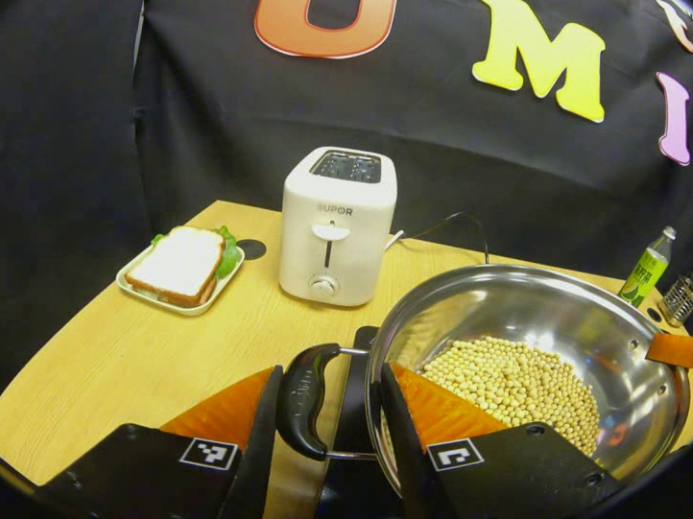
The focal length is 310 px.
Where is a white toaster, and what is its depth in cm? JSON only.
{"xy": [338, 207], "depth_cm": 26.2}
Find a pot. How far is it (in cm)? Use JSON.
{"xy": [517, 303], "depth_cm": 22.5}
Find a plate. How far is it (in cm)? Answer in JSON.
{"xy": [146, 295], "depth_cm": 28.1}
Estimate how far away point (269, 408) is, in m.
0.101
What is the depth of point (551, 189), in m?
0.534
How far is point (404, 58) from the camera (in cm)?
44.9
